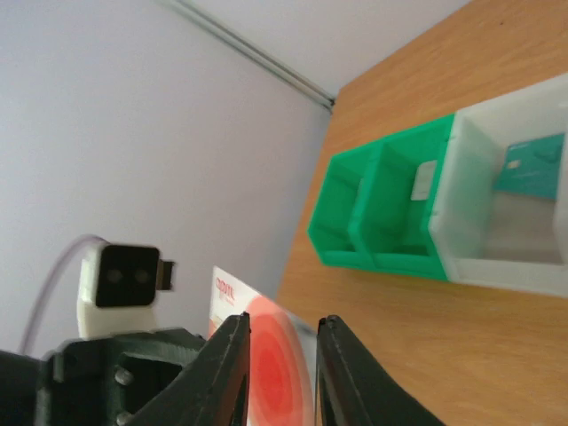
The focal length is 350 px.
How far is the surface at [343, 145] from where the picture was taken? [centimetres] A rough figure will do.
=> about 75 centimetres
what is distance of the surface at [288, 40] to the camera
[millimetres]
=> about 792 millimetres
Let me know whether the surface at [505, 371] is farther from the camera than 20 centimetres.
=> yes
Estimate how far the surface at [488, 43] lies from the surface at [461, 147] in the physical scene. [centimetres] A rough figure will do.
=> about 24 centimetres
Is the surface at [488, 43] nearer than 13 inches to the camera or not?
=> no
